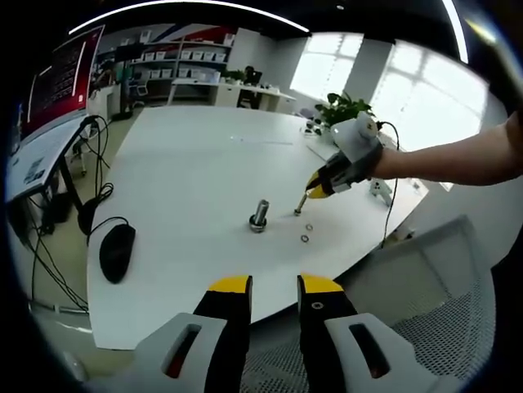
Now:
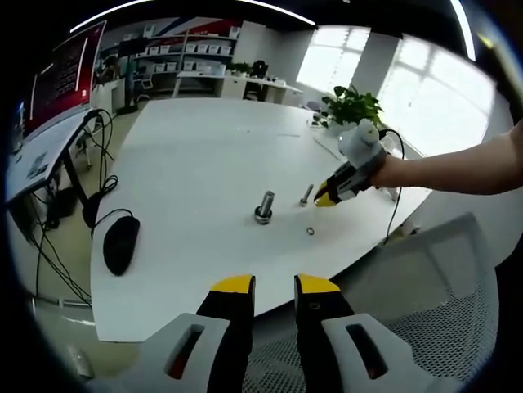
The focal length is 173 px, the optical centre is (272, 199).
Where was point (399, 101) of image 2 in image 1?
[391, 106]
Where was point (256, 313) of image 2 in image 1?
[253, 317]
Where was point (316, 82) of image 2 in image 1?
[310, 89]
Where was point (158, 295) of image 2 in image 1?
[154, 304]
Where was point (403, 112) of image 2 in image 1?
[396, 117]
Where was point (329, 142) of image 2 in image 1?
[323, 149]
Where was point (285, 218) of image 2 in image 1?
[280, 226]
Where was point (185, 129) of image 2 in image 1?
[180, 137]
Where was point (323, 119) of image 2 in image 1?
[316, 126]
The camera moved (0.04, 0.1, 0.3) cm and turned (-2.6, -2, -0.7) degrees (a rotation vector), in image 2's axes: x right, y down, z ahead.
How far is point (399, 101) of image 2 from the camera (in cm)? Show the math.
Match in image 1: (391, 106)
Lens distortion: too large to triangulate
Depth: about 190.1 cm
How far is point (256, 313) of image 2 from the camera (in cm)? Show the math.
Match in image 1: (253, 317)
Lens distortion: too large to triangulate
Depth: about 21.6 cm
